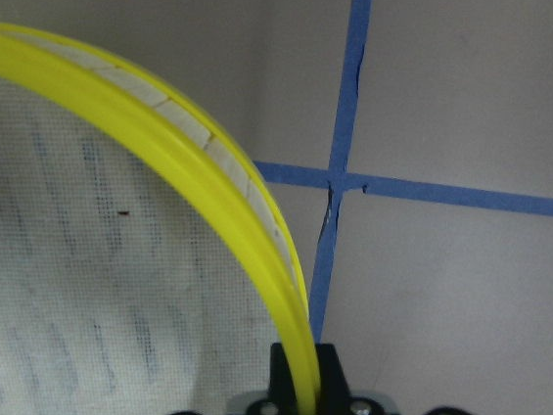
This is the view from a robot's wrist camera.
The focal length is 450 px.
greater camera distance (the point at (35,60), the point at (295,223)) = the point at (295,223)
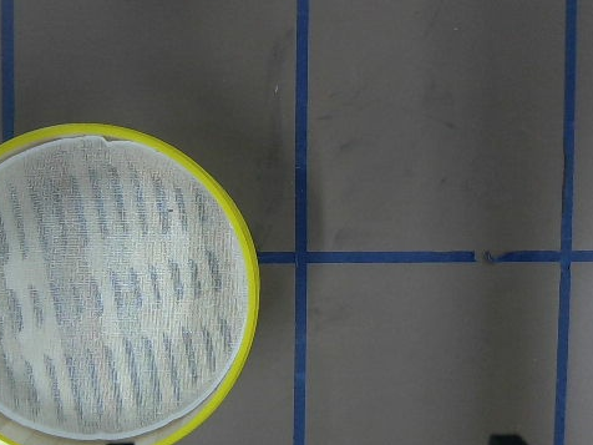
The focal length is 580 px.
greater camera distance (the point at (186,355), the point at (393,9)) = the point at (393,9)
